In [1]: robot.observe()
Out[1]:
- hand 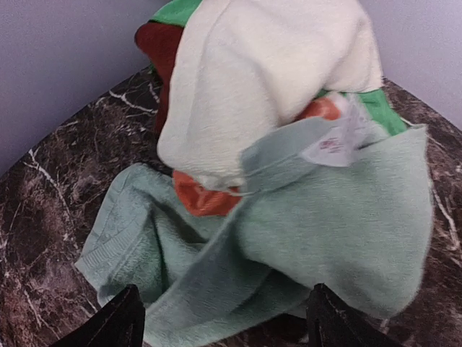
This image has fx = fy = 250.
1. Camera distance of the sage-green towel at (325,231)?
13.6 cm.
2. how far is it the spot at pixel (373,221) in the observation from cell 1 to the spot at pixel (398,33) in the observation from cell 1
37.3 cm.
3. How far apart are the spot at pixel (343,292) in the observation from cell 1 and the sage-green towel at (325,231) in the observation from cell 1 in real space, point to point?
4.6 cm.
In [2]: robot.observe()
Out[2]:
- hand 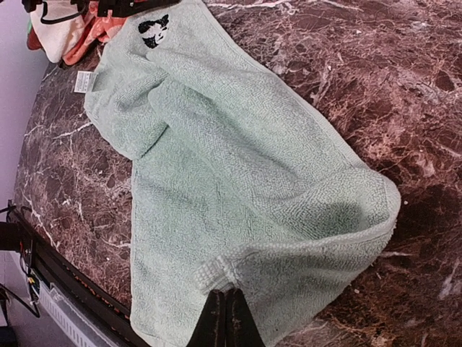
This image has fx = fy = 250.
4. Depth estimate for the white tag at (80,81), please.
28.9 cm.
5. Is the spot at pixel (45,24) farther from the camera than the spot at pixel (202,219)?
Yes.
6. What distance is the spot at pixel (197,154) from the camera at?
18.8 cm.
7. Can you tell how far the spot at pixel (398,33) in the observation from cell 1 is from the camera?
29.8 cm.
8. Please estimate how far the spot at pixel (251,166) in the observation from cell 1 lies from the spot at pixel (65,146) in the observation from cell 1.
29.9 cm.
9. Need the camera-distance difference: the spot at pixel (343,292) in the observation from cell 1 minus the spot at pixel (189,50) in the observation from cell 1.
-6.5 cm.
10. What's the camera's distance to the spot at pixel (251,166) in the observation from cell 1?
12.1 cm.
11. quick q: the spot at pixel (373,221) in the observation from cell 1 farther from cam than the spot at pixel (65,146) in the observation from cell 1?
No.
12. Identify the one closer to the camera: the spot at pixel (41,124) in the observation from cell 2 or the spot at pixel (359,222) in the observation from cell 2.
The spot at pixel (359,222) in the observation from cell 2.
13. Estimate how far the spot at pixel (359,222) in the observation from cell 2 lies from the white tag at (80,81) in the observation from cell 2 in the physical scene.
35.9 cm.
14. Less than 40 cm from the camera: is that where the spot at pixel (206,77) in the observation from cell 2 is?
Yes.
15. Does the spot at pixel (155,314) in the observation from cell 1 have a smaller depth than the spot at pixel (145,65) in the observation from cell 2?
Yes.
